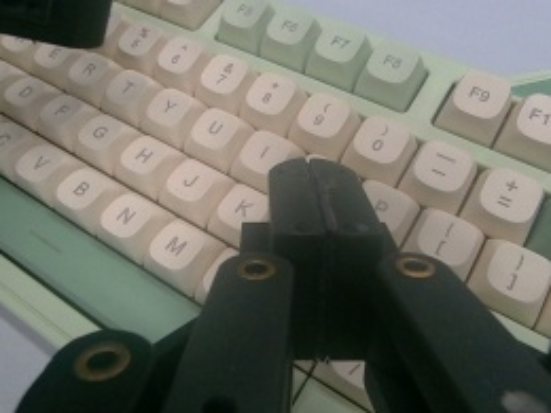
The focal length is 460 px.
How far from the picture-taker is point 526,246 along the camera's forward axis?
12.2 cm

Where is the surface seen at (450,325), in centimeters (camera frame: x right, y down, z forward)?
(2.2, 1.5, 5.9)

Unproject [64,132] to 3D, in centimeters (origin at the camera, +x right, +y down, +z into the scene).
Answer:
(-7.0, -2.5, 15.2)

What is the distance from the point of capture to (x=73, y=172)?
5.69 inches

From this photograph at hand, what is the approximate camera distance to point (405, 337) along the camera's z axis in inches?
2.43

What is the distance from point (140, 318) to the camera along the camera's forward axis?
0.121 metres

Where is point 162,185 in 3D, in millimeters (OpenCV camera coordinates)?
(-34, -6, 139)

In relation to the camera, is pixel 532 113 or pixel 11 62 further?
pixel 11 62

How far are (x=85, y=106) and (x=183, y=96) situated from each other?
0.114ft

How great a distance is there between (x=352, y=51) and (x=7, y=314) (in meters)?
0.143

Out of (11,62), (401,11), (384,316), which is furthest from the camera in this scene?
(401,11)

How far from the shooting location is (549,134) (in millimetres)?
128

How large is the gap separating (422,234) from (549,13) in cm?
15.4

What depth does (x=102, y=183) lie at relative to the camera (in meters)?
0.140

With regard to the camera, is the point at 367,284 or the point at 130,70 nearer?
the point at 367,284

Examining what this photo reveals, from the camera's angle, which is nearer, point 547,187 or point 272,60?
point 547,187

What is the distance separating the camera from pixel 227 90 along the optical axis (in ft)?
0.491

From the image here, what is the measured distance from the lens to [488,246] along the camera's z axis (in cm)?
12.0

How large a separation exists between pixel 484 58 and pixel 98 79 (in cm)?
15.7

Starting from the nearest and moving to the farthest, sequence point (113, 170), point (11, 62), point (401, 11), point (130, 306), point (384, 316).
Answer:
point (384, 316)
point (130, 306)
point (113, 170)
point (11, 62)
point (401, 11)

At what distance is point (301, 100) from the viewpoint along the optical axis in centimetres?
14.7

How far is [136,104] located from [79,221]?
0.144 feet
